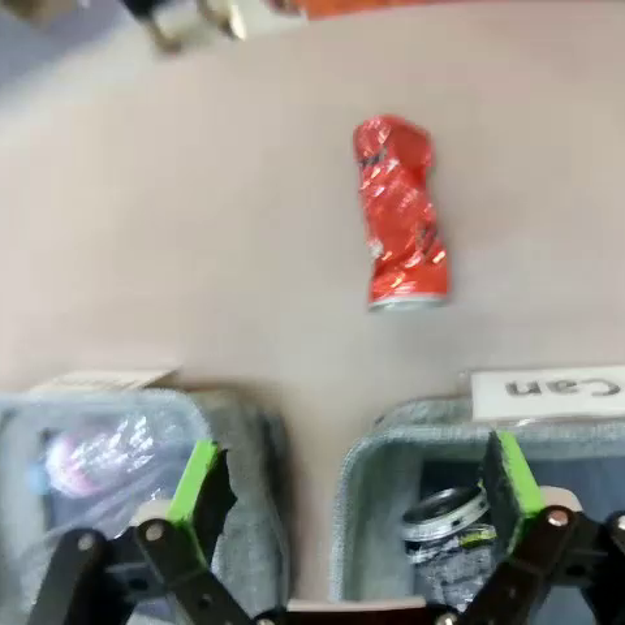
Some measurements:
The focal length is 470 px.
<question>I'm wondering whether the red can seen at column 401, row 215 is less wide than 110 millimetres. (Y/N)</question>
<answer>Y</answer>
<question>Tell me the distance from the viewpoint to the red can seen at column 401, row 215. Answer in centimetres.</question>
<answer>28.2 centimetres</answer>
